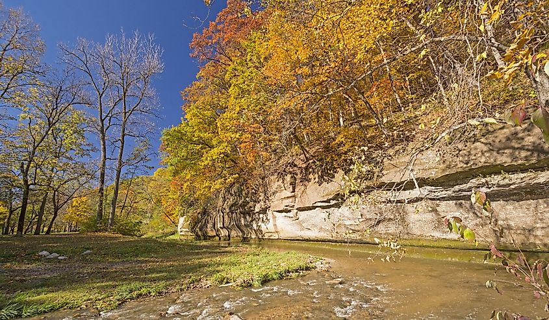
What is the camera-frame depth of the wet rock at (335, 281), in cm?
577.7
